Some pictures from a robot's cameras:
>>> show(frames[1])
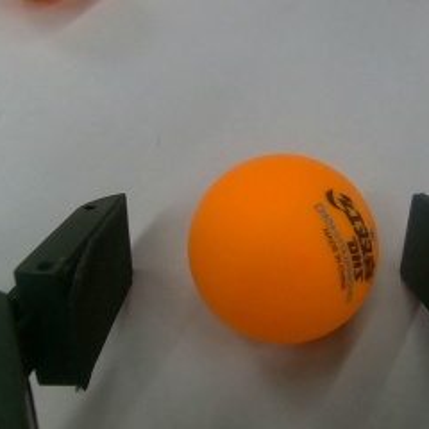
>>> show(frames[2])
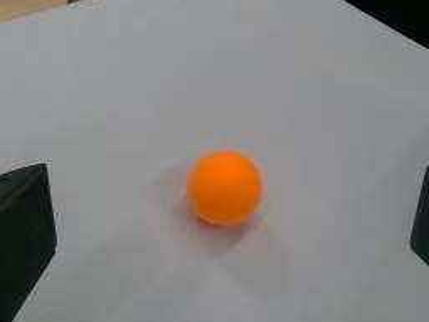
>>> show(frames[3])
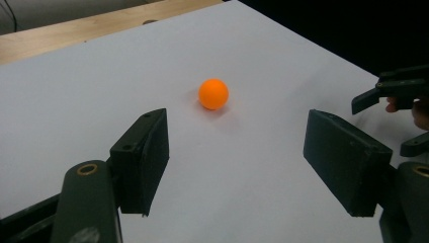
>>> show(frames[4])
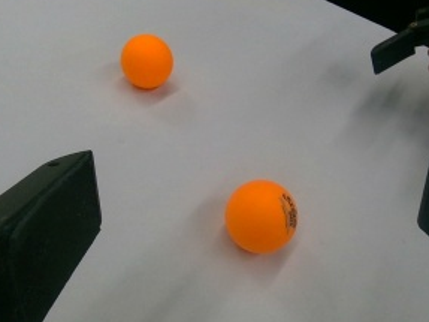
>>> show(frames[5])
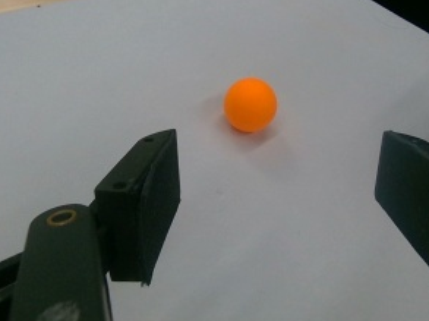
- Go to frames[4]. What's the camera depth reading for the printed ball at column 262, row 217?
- In camera coordinates, the printed ball at column 262, row 217 has a depth of 0.165 meters.
